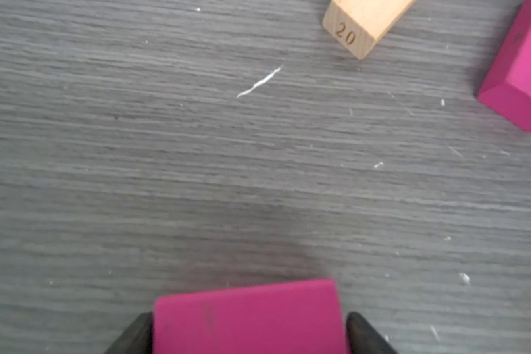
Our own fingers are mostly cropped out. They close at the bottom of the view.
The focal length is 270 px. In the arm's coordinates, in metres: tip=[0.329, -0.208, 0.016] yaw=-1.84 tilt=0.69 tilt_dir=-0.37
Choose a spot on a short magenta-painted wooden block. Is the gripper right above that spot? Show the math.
Short magenta-painted wooden block: pixel (247, 342)
Spot straight below the gripper: (244, 330)
Gap right in the image: about -0.001 m
Gap up in the image: about 0.002 m
Image right, in the arm's axes = (cos(yaw), sin(yaw)) = (cos(-1.84), sin(-1.84)) = (-0.266, -0.964)
Image up, in the arm's axes = (-sin(yaw), cos(yaw)) = (0.964, -0.266)
Move = gap right * image right + gap up * image up = -0.001 * (-0.266, -0.964) + 0.002 * (0.964, -0.266) = (0.002, 0.000) m
Target = tip + move = (0.329, -0.208) + (0.002, 0.000) = (0.331, -0.208) m
Length of the move = sqrt(0.002^2 + 0.000^2) = 0.002 m
Lined up (within 0.02 m)? 0.002 < 0.02, so yes
